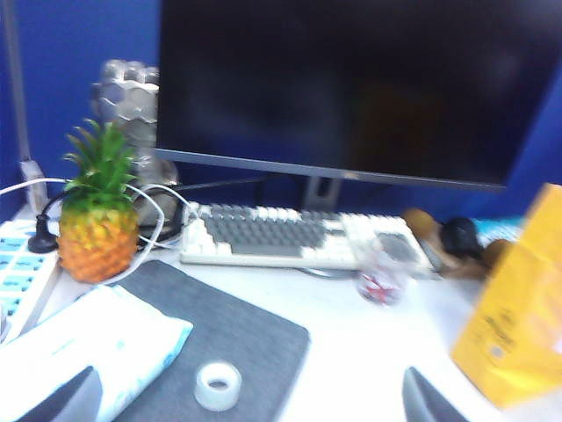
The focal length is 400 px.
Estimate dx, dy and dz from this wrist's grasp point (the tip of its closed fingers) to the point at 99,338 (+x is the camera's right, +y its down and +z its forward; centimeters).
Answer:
(-18.1, 9.0, 30.8)

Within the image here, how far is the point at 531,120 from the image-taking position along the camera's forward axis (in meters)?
0.68

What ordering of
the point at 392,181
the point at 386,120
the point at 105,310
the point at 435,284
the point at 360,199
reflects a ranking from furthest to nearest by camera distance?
1. the point at 360,199
2. the point at 435,284
3. the point at 392,181
4. the point at 386,120
5. the point at 105,310

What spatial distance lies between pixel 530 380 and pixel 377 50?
46.9 cm

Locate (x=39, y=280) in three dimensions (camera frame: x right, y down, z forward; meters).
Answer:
(-0.315, 0.087, 0.508)

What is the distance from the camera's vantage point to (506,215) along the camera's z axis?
0.92 metres

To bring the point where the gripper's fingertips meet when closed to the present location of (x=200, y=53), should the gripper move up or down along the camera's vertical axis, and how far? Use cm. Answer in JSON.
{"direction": "up", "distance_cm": 24.5}

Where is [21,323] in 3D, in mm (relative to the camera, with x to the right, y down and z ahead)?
(-297, 123, 444)

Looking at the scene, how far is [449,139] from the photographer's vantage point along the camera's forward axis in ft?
2.17

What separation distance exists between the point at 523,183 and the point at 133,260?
0.81 meters

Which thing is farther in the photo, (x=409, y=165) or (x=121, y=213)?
(x=409, y=165)

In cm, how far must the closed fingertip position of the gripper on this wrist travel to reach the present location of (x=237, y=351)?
40.6

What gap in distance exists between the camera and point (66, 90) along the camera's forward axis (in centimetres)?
62.6

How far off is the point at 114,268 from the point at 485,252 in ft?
2.12

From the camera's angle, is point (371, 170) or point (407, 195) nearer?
point (371, 170)

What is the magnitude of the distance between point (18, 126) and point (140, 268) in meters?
0.31

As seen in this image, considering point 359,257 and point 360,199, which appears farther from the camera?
point 360,199

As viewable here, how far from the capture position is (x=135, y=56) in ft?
2.04

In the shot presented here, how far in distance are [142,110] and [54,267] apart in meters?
0.25

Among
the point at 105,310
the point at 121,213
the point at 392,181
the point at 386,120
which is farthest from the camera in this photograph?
the point at 392,181

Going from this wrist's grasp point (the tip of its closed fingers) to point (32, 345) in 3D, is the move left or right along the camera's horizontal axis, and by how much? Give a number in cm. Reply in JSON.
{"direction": "left", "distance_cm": 23.1}

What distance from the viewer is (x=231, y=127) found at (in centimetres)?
57.7

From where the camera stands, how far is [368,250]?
66.0cm

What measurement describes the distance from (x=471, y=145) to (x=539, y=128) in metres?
0.25

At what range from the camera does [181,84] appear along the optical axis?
53.6cm

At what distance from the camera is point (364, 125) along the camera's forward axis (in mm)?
618

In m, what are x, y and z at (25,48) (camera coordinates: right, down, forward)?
(-0.387, -0.241, 0.588)
